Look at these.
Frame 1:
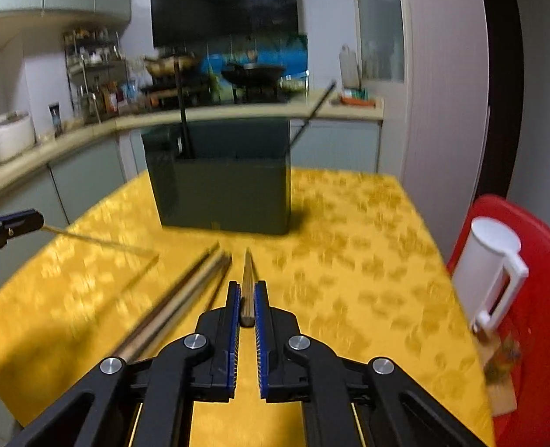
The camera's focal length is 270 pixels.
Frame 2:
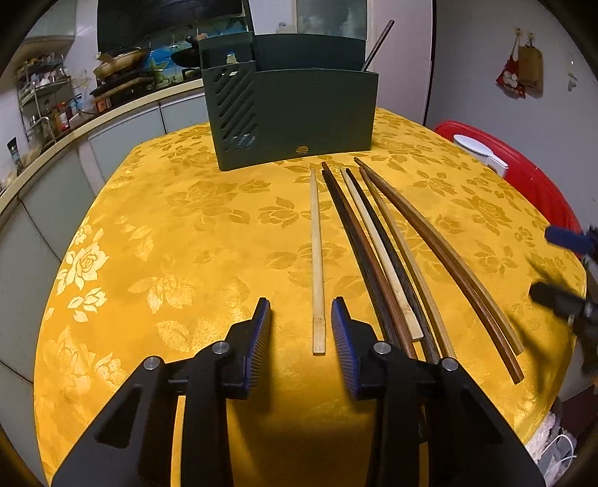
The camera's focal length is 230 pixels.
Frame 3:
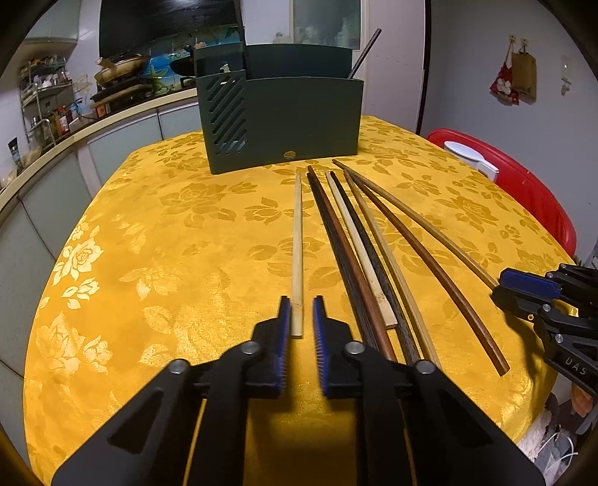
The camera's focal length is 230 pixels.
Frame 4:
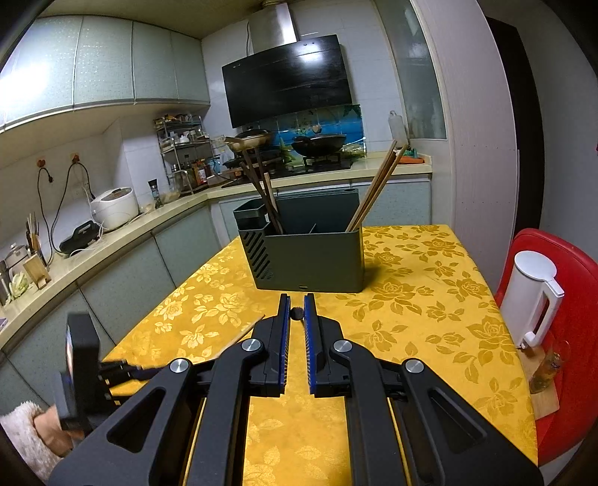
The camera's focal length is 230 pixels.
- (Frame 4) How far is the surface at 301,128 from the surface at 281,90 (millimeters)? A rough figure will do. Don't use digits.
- Three hundred thirteen millimetres
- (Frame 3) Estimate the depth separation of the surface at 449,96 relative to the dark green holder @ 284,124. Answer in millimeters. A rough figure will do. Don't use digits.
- One thousand one hundred twenty-four millimetres
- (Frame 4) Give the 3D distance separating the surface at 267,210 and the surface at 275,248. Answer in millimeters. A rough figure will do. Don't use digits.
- Sixty-seven millimetres
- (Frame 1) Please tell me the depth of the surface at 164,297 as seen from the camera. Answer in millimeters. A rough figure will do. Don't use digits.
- Two hundred eighty-one millimetres
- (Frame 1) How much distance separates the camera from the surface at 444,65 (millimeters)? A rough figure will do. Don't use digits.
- Five hundred eighty-four millimetres
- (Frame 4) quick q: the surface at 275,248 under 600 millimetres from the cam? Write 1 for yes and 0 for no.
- 1
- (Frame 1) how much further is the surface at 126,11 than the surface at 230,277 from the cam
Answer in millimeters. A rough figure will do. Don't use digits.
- Eight hundred eight millimetres
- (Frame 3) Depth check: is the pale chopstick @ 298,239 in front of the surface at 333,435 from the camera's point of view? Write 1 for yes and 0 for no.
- 0
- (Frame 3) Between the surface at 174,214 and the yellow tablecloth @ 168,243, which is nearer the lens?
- The yellow tablecloth @ 168,243
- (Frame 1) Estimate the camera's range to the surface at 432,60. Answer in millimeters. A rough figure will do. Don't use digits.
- Five hundred eighty-four millimetres
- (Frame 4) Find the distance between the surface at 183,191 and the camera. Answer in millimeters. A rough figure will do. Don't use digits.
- One thousand three hundred ninety-three millimetres
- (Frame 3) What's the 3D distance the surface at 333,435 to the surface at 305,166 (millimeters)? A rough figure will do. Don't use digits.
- Two hundred seventy-five millimetres
